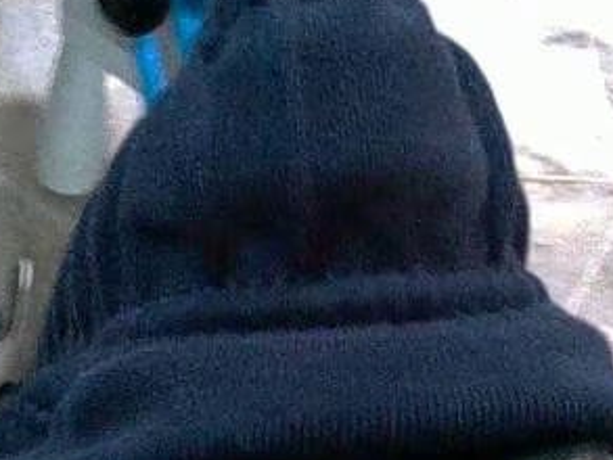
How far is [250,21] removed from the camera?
0.089 m

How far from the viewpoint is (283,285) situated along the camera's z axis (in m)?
0.079

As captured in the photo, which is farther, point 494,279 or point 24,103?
point 24,103

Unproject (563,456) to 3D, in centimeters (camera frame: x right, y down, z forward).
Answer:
(2.0, 1.8, 6.6)

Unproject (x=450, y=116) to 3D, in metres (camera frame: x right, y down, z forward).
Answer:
(0.014, -0.011, 0.085)

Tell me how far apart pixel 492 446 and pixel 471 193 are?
27mm

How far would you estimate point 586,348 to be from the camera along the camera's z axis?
0.076 meters

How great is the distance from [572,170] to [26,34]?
2.444 ft

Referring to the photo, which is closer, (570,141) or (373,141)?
(373,141)

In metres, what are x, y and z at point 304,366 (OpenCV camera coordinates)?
(0.000, 0.011, 0.068)

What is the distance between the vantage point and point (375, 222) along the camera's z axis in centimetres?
8.0

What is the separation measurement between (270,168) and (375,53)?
0.015 m

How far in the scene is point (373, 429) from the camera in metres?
0.065

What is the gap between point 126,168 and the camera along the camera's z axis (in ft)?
0.313

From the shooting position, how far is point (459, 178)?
83 mm

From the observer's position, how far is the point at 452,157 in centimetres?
8.3

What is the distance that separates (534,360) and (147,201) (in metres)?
0.042

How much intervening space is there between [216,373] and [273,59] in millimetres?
32

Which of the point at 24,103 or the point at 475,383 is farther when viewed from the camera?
the point at 24,103

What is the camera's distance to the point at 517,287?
8.2cm
